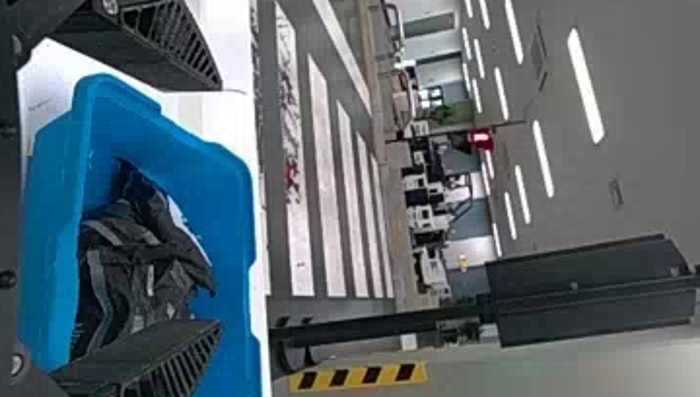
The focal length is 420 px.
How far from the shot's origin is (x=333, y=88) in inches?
183.95

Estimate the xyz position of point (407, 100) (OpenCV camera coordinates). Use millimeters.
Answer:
(1042, -1767, 7570)

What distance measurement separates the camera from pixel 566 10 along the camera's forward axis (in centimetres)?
448.5

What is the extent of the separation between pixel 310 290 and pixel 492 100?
547.5cm

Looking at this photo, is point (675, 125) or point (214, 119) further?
point (675, 125)

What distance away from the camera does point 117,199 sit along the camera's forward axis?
1.310 ft

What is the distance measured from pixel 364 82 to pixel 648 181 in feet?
14.786

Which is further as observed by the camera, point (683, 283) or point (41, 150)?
point (683, 283)

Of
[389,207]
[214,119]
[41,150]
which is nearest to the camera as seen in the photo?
[41,150]

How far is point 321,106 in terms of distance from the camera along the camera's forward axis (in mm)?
4133

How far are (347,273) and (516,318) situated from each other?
8.564 feet

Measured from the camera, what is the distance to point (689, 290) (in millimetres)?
1415

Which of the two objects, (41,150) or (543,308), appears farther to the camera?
(543,308)

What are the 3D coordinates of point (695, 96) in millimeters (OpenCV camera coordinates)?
(2262, -671, 2623)

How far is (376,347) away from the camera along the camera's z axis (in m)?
4.667

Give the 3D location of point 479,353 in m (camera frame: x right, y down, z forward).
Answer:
(0.762, 0.910, 2.429)

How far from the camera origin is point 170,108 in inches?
20.31

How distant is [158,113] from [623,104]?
418.5 cm

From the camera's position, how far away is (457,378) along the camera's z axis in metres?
2.210

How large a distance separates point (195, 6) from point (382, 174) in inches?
263.14

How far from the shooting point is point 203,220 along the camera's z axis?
1.614 feet

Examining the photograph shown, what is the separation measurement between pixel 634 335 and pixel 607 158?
2408 mm

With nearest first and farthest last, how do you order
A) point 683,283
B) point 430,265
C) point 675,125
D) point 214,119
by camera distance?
1. point 214,119
2. point 683,283
3. point 675,125
4. point 430,265
